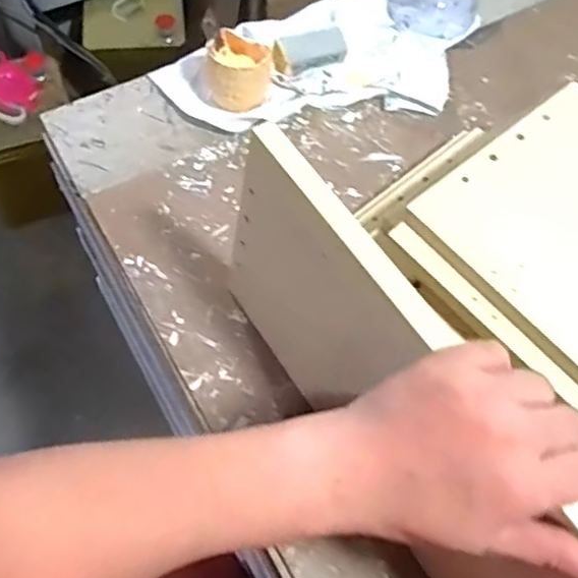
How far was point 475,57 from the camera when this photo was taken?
27.34 inches

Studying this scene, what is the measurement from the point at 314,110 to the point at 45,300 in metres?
1.213

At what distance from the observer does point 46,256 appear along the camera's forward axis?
1.612 meters

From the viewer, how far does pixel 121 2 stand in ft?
4.892

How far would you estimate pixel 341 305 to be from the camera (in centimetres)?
53.2

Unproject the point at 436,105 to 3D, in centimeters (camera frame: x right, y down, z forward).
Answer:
(14.6, -18.6, 64.5)

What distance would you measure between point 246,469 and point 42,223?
4.746 ft

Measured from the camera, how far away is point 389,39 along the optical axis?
69.3cm

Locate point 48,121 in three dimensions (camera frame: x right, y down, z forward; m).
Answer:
(-0.237, -0.165, 0.609)

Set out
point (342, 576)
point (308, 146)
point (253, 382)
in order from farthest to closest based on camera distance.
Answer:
point (308, 146) → point (253, 382) → point (342, 576)

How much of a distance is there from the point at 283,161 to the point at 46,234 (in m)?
1.377

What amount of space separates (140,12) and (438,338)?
1.453 meters

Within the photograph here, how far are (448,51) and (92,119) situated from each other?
38.3cm

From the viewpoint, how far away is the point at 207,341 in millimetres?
522

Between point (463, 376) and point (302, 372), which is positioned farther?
point (302, 372)

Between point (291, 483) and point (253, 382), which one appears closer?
point (291, 483)

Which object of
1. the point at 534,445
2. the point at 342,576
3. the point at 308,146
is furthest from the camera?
the point at 308,146

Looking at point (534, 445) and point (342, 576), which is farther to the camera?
point (342, 576)

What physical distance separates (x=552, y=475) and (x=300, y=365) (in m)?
0.267

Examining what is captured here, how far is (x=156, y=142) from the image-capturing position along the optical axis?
1.984 feet

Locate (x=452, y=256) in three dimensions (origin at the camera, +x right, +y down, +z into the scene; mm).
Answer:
(109, -23, 444)

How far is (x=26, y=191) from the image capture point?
1.548m

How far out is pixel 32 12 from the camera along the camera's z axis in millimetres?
1344
